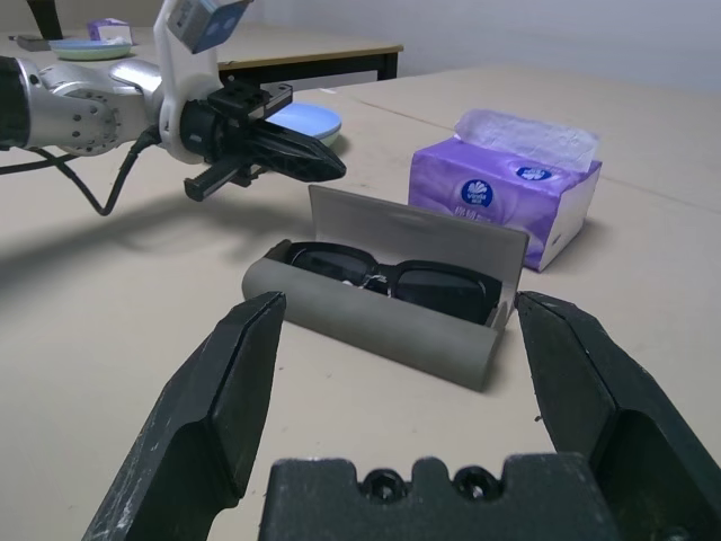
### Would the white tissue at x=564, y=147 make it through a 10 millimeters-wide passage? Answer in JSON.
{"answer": false}

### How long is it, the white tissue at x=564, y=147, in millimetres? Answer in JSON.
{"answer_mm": 105}

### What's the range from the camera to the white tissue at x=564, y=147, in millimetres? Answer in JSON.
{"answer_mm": 324}

